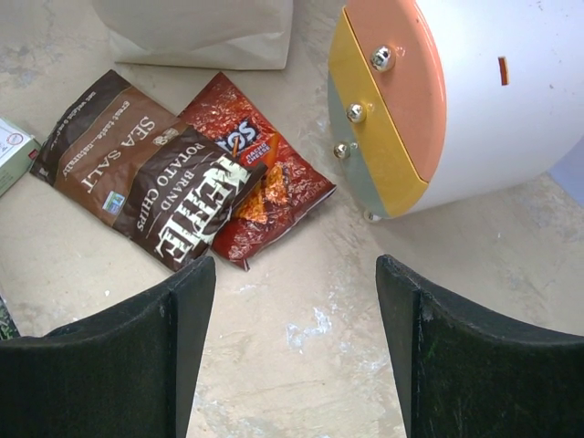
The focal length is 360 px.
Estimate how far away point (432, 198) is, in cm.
34.3
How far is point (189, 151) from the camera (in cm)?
43.8
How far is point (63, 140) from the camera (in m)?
0.443
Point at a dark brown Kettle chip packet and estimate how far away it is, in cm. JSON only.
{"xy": [139, 168], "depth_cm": 42.7}
